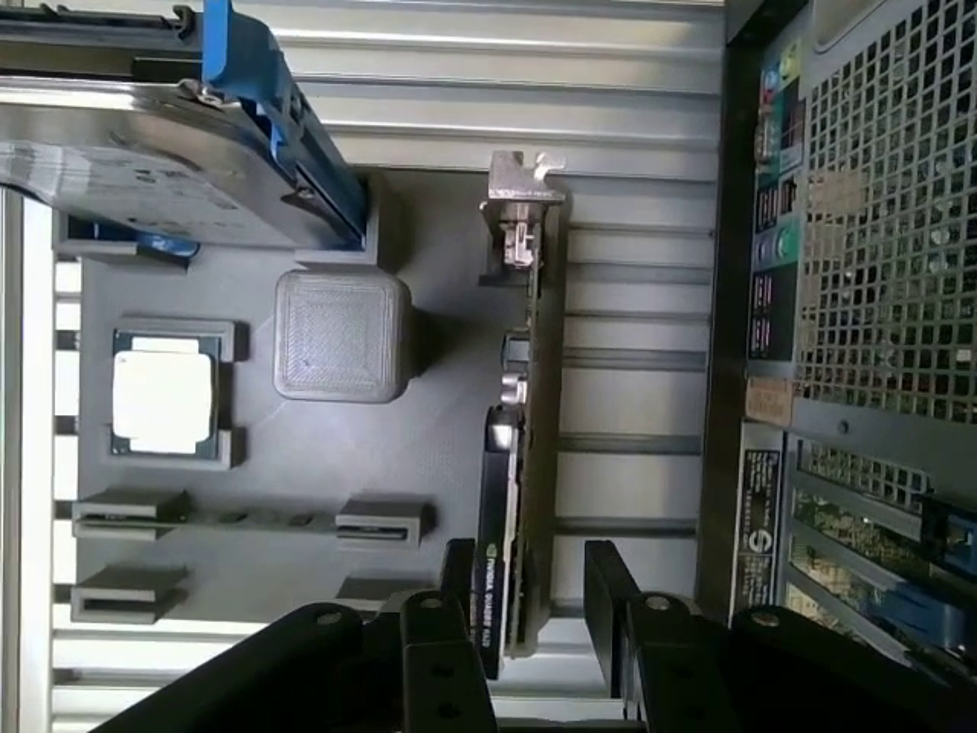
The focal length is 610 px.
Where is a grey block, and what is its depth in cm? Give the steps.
Position in the image: (341, 338)
Opposite edges: (339, 402), (345, 269)
Size in pixels = √((345 - 339)² + (402 - 269)²) = 133 px
True size ≈ 2.9 cm
Depth = focal length · true size / size in pixels = 610 · 2.9 / 133 = 13.3 cm
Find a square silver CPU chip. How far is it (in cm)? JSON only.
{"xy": [161, 394], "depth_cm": 25.5}
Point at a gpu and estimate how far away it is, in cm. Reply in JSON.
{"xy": [519, 445], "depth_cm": 19.9}
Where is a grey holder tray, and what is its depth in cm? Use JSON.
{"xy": [306, 504], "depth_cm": 27.2}
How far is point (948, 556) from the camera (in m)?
0.140
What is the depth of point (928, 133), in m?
0.155
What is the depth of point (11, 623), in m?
0.280
